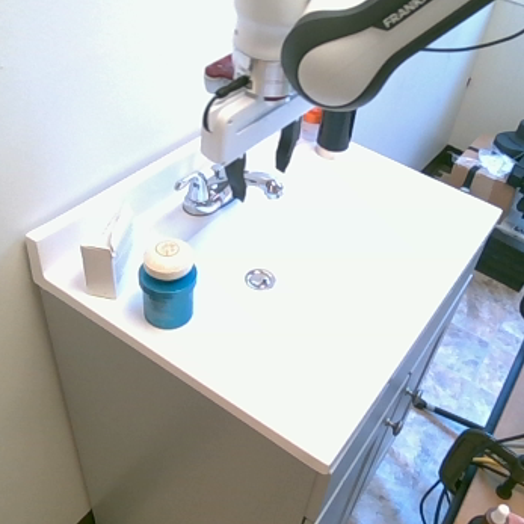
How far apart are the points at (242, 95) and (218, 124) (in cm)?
4.7
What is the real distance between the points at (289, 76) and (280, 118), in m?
0.179
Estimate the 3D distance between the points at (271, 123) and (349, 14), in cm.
23.8
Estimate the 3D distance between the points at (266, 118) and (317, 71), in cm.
19.4
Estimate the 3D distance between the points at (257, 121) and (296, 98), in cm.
7.3
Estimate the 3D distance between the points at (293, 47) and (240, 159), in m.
0.224
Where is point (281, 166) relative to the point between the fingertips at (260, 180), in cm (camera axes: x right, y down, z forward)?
3.0, -2.2, 1.5
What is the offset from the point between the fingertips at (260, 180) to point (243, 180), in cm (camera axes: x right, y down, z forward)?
-1.8, 0.8, -5.8
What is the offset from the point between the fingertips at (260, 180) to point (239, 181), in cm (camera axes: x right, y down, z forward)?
-2.4, 1.1, -6.3
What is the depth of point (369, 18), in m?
0.517
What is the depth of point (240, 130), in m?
0.706
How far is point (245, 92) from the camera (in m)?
0.693
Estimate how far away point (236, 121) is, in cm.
68.8
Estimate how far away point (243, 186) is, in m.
0.802
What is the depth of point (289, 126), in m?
0.805
